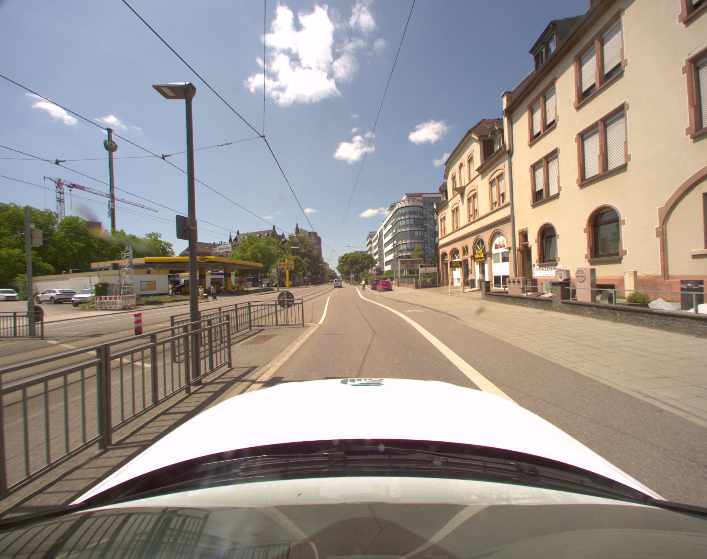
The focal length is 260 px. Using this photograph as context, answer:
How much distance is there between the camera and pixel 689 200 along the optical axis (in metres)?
7.79

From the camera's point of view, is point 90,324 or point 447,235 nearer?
point 90,324

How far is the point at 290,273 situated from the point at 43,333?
6797 centimetres

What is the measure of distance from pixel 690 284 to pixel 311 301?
1807 cm

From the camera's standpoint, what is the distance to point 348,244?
5133 cm

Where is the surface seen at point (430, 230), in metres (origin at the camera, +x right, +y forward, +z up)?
(19.98, 73.55, 13.11)

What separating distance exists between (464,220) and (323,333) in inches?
825

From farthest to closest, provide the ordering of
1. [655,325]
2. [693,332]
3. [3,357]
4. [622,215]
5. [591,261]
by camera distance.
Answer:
1. [591,261]
2. [622,215]
3. [3,357]
4. [655,325]
5. [693,332]

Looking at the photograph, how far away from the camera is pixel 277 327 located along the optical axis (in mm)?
8880

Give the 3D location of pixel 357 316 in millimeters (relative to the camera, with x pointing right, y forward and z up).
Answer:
(-50, 10940, -1558)

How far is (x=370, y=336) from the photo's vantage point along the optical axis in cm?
696

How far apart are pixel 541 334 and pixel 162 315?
55.6 ft

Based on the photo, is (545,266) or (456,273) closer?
(545,266)

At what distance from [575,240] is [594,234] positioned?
854mm

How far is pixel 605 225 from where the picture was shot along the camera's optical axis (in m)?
11.1

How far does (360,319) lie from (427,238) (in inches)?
2562

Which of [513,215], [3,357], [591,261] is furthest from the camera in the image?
[513,215]

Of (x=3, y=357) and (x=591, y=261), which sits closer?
(x=3, y=357)

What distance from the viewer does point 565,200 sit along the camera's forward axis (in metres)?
12.4

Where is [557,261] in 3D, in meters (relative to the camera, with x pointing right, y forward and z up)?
(9.75, 12.95, 0.78)

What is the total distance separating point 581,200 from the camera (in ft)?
37.6

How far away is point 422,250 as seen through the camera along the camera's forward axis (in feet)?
222

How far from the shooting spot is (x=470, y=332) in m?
7.24
